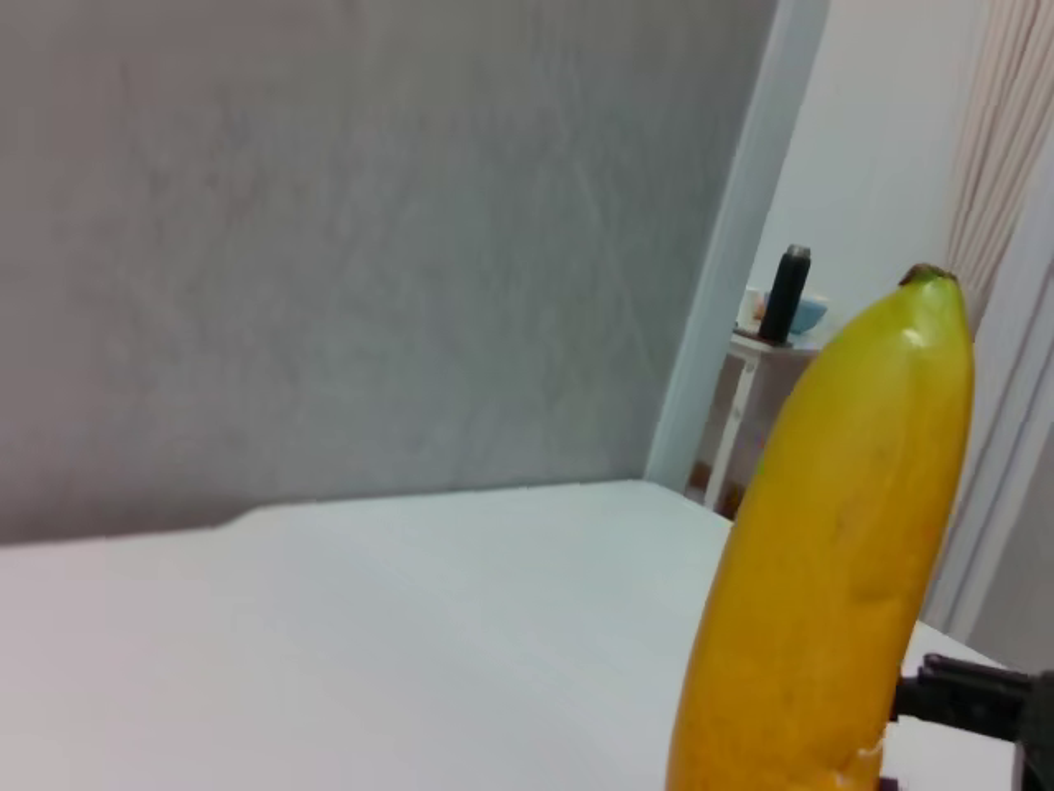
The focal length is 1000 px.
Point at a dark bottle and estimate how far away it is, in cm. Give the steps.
Location: (792, 272)
Opposite edges: (769, 342), (801, 247)
Size in the image = sqrt((801 - 769)^2 + (342 - 247)^2) = 100 px
Physical size: about 23.4 cm
Depth = focal length * physical size / size in the image = 1000 * 23.4 / 100 = 234.0 cm
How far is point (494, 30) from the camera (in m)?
0.67
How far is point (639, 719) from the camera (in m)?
0.49
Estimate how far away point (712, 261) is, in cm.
87.6
